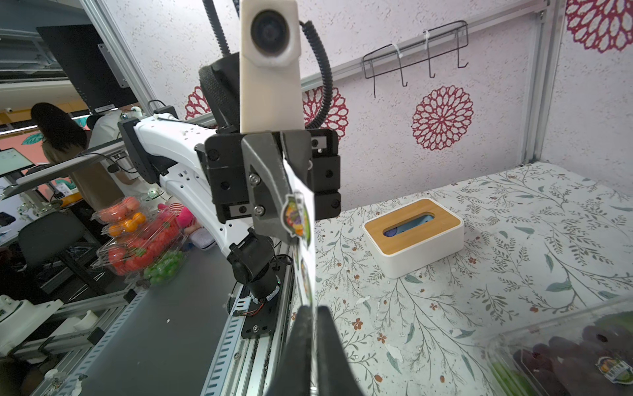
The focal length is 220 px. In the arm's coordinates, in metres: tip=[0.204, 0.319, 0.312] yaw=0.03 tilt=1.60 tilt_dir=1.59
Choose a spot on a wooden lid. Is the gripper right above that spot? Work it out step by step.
Wooden lid: pixel (413, 233)
Spot straight below the gripper: (315, 320)
Error right in the picture ≈ 0.146 m
Error up in the picture ≈ 0.321 m
Picture right, in the arm's axes = (cos(yaw), sin(yaw)) = (cos(0.03), sin(0.03)) = (1.000, 0.030)
Picture up, in the arm's axes = (-sin(yaw), cos(yaw)) = (-0.030, 1.000)
Move = error right × picture right + error up × picture up = 0.146 × (1.000, 0.030) + 0.321 × (-0.030, 1.000) = (0.136, 0.325) m
Target = tip + move = (0.204, 0.319) + (0.136, 0.325) = (0.340, 0.644) m
Length of the move = √(0.136² + 0.325²) = 0.352 m
Lined up (within 0.02 m)? 0.352 ≥ 0.02, so no
